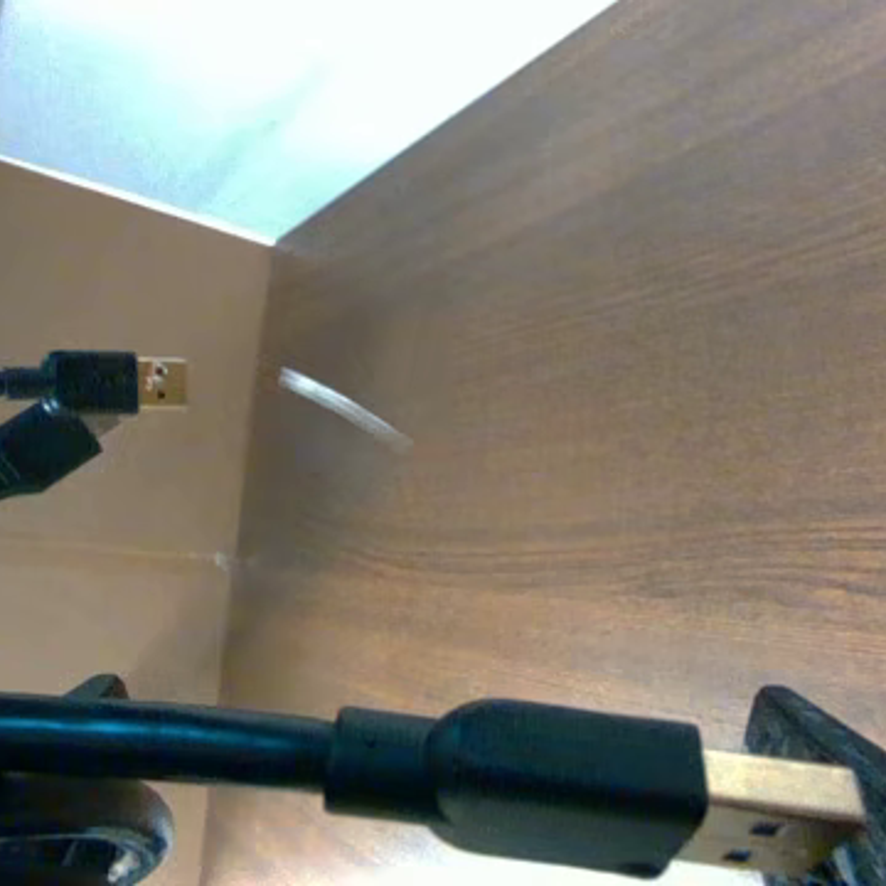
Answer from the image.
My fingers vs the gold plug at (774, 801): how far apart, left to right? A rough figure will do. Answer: Right 3cm.
